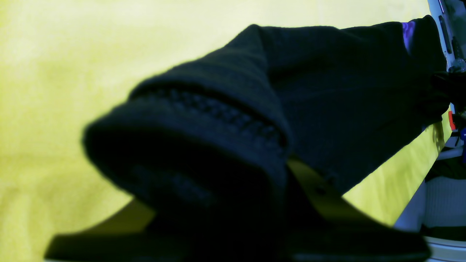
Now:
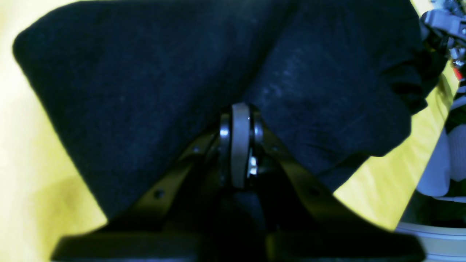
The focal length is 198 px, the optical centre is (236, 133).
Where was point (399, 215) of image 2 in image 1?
[395, 216]
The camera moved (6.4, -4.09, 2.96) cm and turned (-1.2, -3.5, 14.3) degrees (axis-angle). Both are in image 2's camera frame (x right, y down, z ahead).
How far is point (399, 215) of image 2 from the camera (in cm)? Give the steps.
Match in image 1: (395, 216)
Lens distortion: small
With the camera's turn undone = (395, 216) rotated by (1.2, 3.5, -14.3) degrees = (431, 170)
Disparity in y = 170 - 215 = -45 px
Pixels from centre = 170 - 133 = 37 px
Depth = (focal length * move down - pixels from centre * move ahead) / disparity = (198 * (-4.09) - 37 * 2.96) / (-45) = (-809.82 - 109.52) / (-45) = -919.34 / (-45) = 20.4 cm
